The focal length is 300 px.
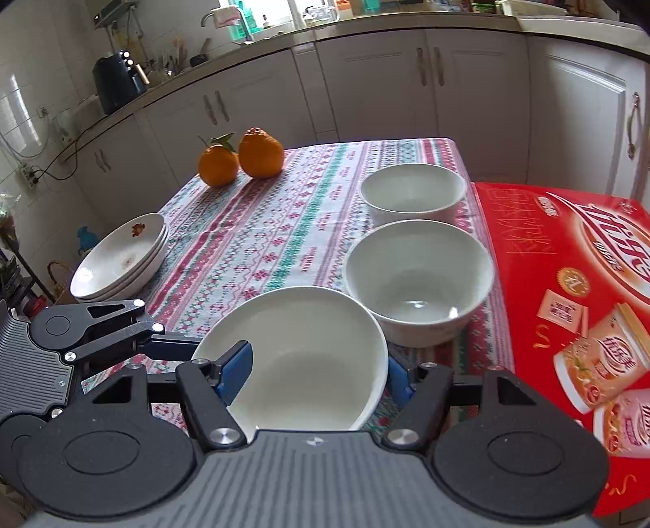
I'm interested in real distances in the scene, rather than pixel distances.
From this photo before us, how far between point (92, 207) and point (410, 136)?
1.935m

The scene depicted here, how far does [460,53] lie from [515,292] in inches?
37.38

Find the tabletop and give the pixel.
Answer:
[260, 239]

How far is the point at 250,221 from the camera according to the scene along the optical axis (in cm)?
41.2

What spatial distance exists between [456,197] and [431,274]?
0.306 ft

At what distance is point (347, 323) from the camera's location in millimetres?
153

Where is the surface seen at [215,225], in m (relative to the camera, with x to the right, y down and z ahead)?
(-0.149, -0.080, 0.431)

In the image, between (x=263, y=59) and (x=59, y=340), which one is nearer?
(x=59, y=340)

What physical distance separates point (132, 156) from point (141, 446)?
166.5 cm

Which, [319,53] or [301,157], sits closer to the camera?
[301,157]

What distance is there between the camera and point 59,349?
0.125 meters

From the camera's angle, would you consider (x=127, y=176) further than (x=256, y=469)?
Yes

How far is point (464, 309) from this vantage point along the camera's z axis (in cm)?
20.7

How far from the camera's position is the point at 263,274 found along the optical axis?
0.322 m

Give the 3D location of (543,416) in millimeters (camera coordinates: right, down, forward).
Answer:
(55, 33, 52)

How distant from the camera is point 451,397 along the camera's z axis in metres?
0.078

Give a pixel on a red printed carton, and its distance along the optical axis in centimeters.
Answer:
[569, 284], 22.0 centimeters

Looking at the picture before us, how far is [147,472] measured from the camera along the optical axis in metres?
0.041

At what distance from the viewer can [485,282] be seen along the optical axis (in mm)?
178
